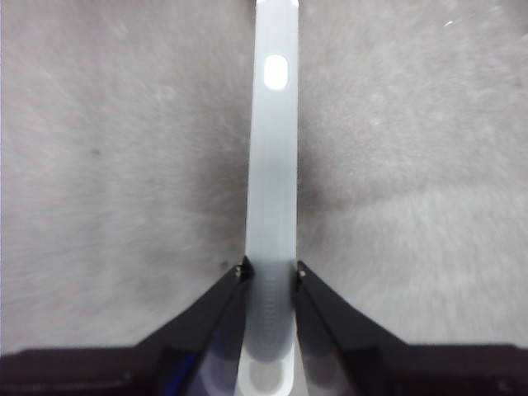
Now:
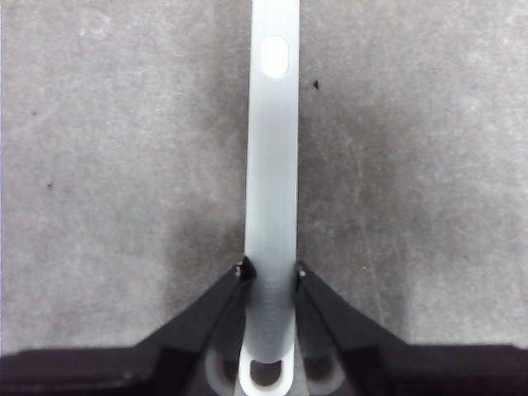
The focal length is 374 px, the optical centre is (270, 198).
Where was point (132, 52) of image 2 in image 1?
[188, 109]
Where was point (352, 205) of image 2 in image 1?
[320, 181]
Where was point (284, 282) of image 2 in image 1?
moved
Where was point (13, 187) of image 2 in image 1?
[131, 186]
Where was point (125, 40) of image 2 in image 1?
[184, 103]
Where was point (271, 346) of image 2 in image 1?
moved
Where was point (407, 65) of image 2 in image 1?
[341, 107]
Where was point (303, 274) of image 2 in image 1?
on the gripper
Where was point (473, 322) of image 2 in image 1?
[389, 234]
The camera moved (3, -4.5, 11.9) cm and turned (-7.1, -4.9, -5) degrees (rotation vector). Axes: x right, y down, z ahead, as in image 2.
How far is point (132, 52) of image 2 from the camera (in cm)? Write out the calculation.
Match in image 1: (188, 109)
Lens distortion: small
With the camera's turn undone = (188, 109) rotated by (7.1, 4.9, 5) degrees = (229, 54)
Shift in x = 229 - 132 = 97 px
Pixels from centre = 229 - 270 = -41 px
Depth = (focal length * move right - pixels from centre * move ahead) / shift = (374 * 3 - (-41) * 11.9) / 97 = (1122 - (-487.9)) / 97 = 1609.9 / 97 = 16.6 cm
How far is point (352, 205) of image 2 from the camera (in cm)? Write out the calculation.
Match in image 1: (320, 181)
Lens distortion: small
With the camera's turn undone = (320, 181) rotated by (7.1, 4.9, 5) degrees = (357, 139)
Shift in y = 139 - 205 = -66 px
Pixels from centre = 139 - 198 = -59 px
Depth = (focal length * move down - pixels from centre * move ahead) / shift = (374 * (-4.5) - (-59) * 11.9) / (-66) = (-1683 - (-702.1)) / (-66) = -980.9 / (-66) = 14.9 cm
